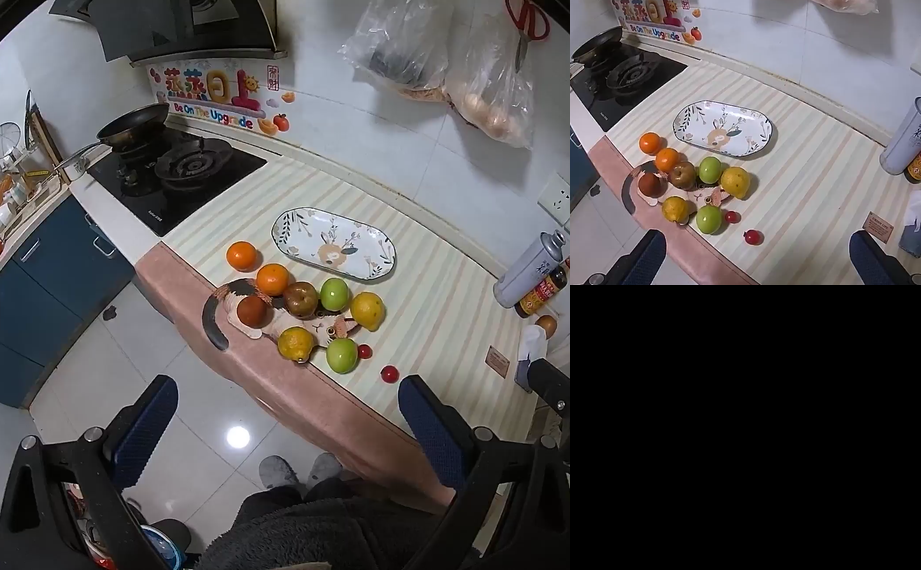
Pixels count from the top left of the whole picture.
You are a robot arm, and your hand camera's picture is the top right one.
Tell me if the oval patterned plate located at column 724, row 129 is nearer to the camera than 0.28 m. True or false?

false

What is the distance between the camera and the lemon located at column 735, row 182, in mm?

Depth: 460 mm.

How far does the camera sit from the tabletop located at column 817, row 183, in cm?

Its depth is about 50.4 cm.

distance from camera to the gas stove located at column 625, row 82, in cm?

About 80.2 cm.

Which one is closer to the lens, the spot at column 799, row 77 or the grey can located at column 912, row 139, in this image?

Going with the grey can located at column 912, row 139.

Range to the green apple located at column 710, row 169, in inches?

Looks like 19.4 in.

